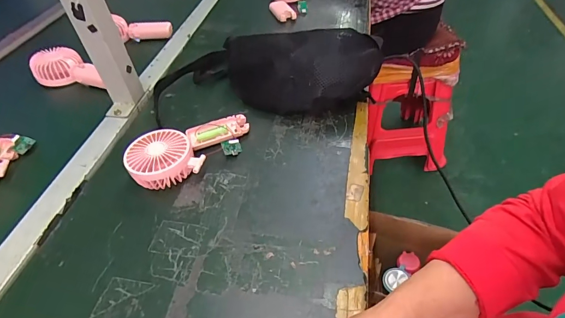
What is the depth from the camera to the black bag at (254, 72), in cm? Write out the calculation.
Edge pixels: (153, 88), (381, 66)
True size across the view ≈ 38.4 cm
Size in pixels = √((381 − 153)² + (88 − 66)²) = 229 px
Focal length ≈ 350 px
Depth = focal length × true size / size in pixels = 350 × 38.4 / 229 = 58.7 cm
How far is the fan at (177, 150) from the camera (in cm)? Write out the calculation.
Edge pixels: (129, 175), (245, 116)
True size across the view ≈ 19.1 cm
Size in pixels = √((245 − 129)² + (175 − 116)²) = 130 px
Depth = focal length × true size / size in pixels = 350 × 19.1 / 130 = 51.4 cm
